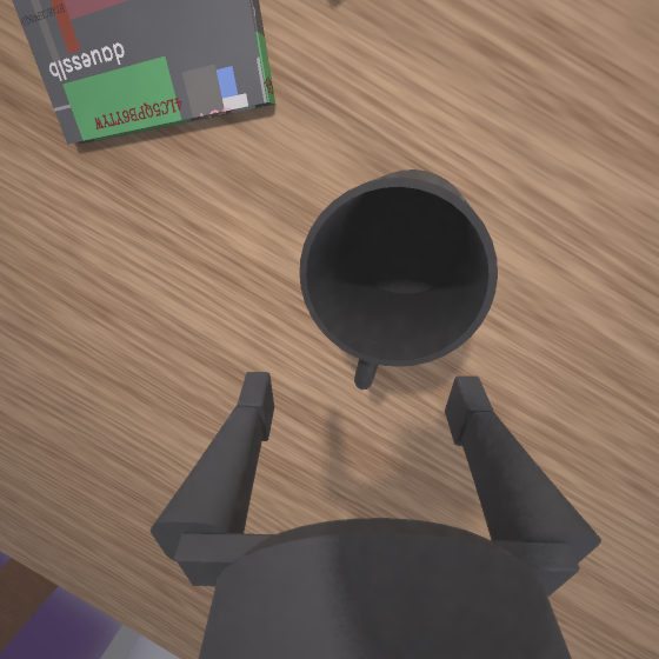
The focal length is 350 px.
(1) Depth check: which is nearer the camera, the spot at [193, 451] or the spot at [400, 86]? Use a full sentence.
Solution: Measured from the camera, the closer of the spot at [193, 451] and the spot at [400, 86] is the spot at [400, 86].
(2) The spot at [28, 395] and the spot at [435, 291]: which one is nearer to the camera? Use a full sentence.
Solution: Of the spot at [28, 395] and the spot at [435, 291], the lower depth value goes to the spot at [435, 291].
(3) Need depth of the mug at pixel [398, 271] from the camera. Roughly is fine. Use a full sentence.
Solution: From the look of it, the mug at pixel [398, 271] is 221mm from the camera.
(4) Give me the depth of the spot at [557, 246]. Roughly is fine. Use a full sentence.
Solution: From the lens, the spot at [557, 246] is about 196mm away.
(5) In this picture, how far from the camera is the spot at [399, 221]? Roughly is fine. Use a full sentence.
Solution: The distance from the camera to the spot at [399, 221] is 208mm.
